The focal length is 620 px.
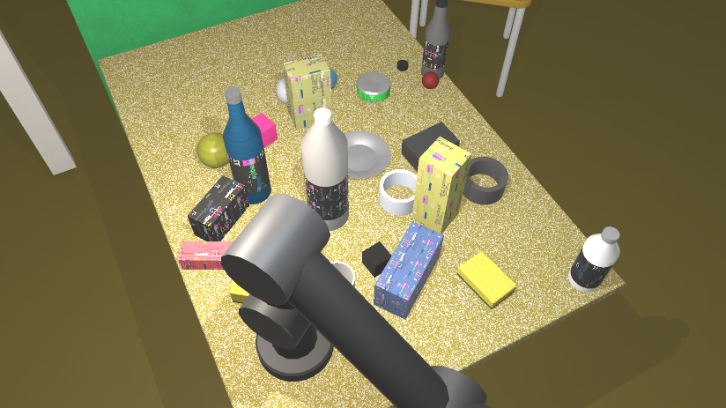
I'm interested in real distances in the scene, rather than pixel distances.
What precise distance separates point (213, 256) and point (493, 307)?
22.31 inches

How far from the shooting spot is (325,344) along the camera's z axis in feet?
3.73

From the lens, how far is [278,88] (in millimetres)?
1508

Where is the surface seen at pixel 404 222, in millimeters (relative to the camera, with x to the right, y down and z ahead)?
(91, 40, 1342)

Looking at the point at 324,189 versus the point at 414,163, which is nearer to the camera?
the point at 324,189

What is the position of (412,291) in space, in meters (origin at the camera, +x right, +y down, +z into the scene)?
(0.093, 0.163, 1.151)

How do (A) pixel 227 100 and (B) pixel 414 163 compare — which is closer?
(A) pixel 227 100

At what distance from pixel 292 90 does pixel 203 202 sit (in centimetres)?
32.7

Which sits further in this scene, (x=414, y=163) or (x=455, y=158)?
(x=414, y=163)

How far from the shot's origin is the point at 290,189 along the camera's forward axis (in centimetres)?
139.3

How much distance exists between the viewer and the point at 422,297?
1.24m

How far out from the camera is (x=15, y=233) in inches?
83.21

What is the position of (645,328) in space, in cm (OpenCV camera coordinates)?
(88.6, 39.0, 192.6)

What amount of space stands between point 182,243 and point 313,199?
280 millimetres

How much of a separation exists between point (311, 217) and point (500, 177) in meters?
0.64

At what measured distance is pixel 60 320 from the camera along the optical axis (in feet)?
6.33

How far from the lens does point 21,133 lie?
93.81 inches

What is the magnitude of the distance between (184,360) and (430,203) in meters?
1.01

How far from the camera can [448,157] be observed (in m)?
1.19

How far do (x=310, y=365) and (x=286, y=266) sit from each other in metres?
0.34

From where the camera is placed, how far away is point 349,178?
141.2 cm
